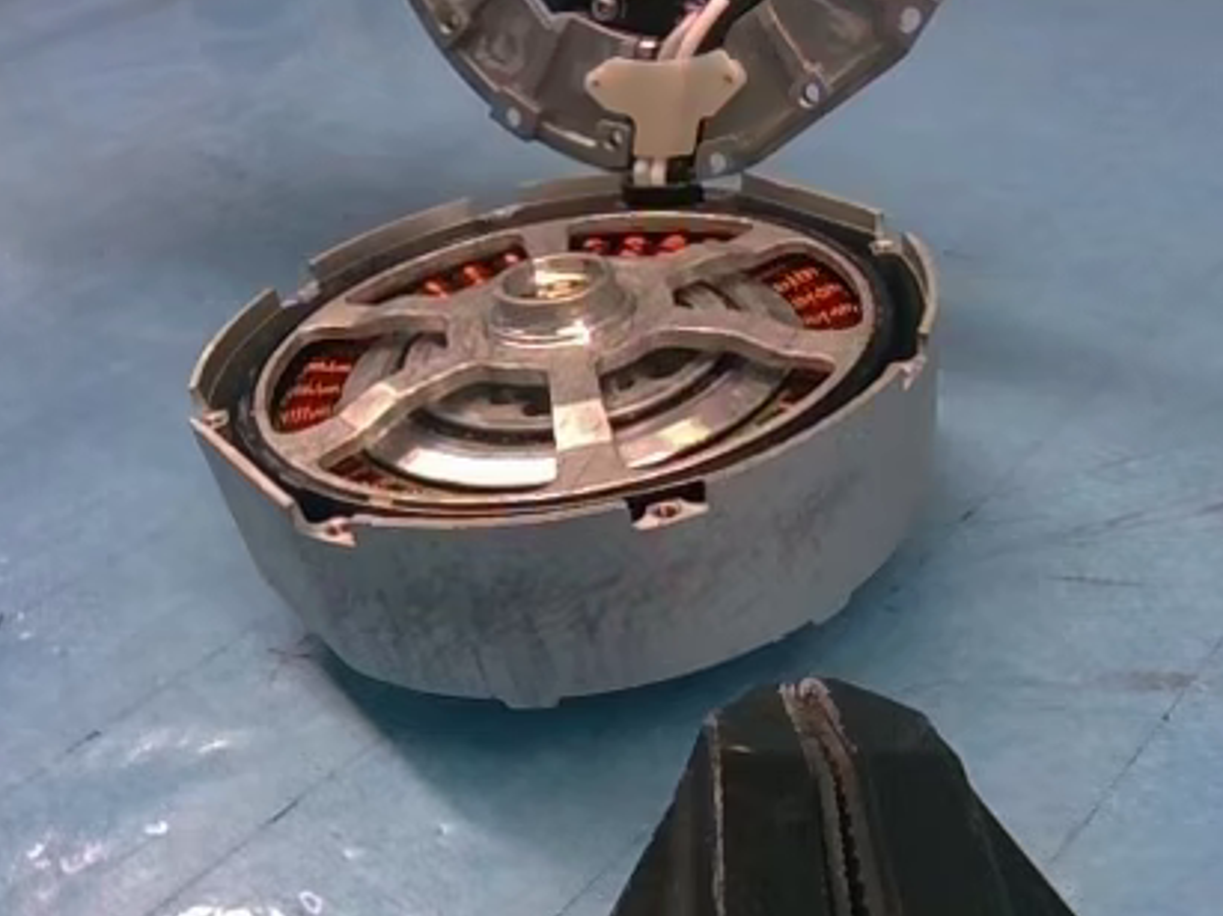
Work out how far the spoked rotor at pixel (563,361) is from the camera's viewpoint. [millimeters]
153 millimetres.

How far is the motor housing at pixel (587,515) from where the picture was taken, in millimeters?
123 millimetres.

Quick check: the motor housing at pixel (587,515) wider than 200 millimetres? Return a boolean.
False

